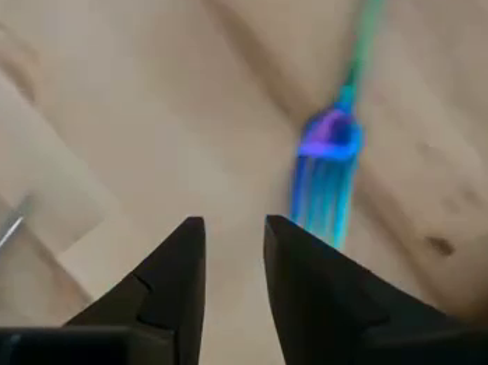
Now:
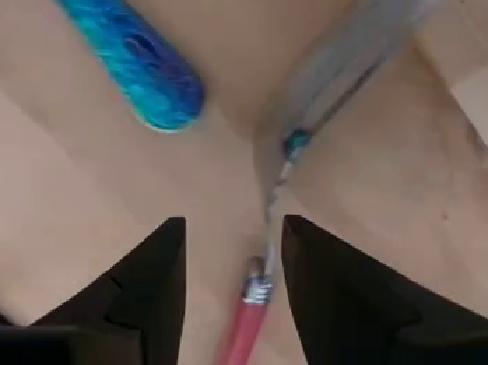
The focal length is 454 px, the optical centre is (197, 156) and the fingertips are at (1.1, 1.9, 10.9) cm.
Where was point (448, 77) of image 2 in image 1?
[53, 251]
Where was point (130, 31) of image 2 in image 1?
out of view
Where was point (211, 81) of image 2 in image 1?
out of view
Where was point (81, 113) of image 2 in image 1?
out of view
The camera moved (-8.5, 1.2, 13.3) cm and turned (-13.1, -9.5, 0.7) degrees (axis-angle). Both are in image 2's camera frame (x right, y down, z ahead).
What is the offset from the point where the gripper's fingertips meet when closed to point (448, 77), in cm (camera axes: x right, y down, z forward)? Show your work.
Match in image 1: (53, 251)
Lens distortion: small
Corrected for the turn = (53, 251) rotated by (13.1, 9.5, -0.7) degrees = (135, 145)
Parallax in x = 135 - 448 = -313 px
Pixels from centre = 135 - 197 = -62 px
Depth = (focal length · move right - pixels from centre · move ahead) / parallax = (454 · (-8.5) - (-62) · 13.3) / (-313) = (-3859 - (-824.6)) / (-313) = -3034.4 / (-313) = 9.7 cm
Right of the camera = (x - centre x) · depth / focal length = (448 - 197) · 9.7 / 454 = 5.4 cm
Down from the camera = (y - centre y) · depth / focal length = (77 - 156) · 9.7 / 454 = -1.7 cm
From the fingertips = (right, down, depth) - fingertips = (5.4, -1.7, 9.7) - (1.1, 1.9, 10.9) = (4.3, -3.6, -1.2) cm
Would closing now pinch that exact spot? no
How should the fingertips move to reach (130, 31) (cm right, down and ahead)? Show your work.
Match in image 1: out of view, so can't triangulate
Estimated depth ≈ 10.3 cm
Right of the camera = (x - centre x) · depth / focal length = (130 - 197) · 10.3 / 454 = -1.5 cm
Down from the camera = (y - centre y) · depth / focal length = (31 - 156) · 10.3 / 454 = -2.8 cm
From the fingertips = (right, down, depth) - fingertips = (-1.5, -2.8, 10.3) - (1.1, 1.9, 10.9) = (-2.6, -4.7, -0.6) cm
Would closing now pinch that exact spot? no
